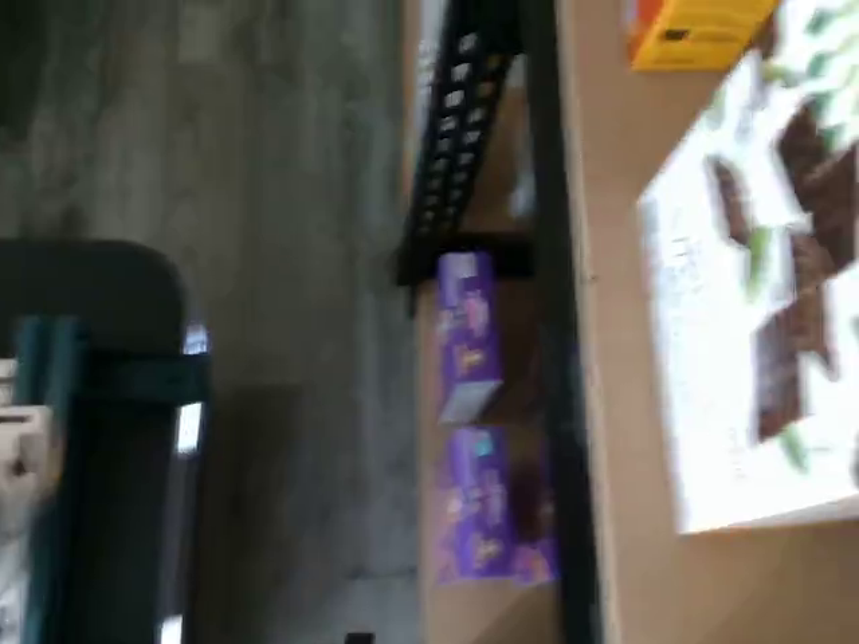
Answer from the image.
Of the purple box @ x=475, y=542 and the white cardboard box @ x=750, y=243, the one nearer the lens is the white cardboard box.
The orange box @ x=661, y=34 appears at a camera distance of 35.6 cm.
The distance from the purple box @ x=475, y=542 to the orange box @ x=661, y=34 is 52.2 cm.
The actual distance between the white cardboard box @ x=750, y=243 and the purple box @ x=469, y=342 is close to 56.7 cm.
